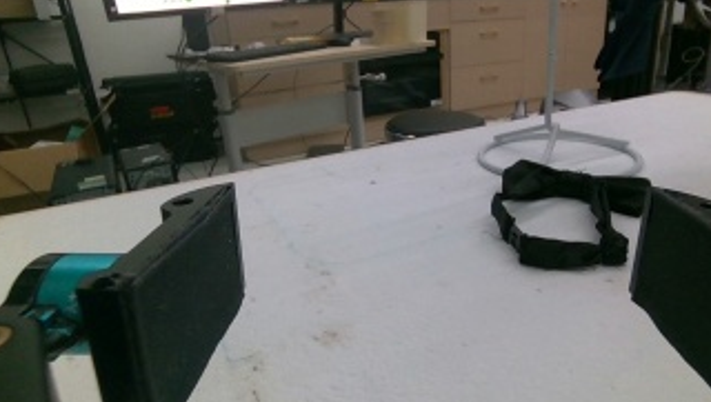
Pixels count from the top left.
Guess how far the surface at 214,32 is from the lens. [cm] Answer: 256.5 cm
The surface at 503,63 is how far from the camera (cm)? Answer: 298.4 cm
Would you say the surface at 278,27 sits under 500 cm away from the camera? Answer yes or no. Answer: yes
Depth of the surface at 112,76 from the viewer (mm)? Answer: 2843 mm
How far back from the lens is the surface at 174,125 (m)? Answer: 2.678 m
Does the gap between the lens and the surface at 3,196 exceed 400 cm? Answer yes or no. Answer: no
